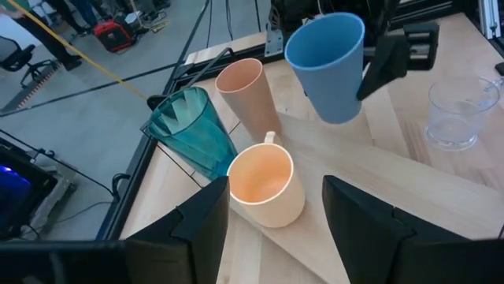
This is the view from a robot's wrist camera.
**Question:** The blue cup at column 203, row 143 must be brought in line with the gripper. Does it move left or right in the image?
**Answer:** right

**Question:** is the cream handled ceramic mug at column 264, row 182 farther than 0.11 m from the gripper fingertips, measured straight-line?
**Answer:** yep

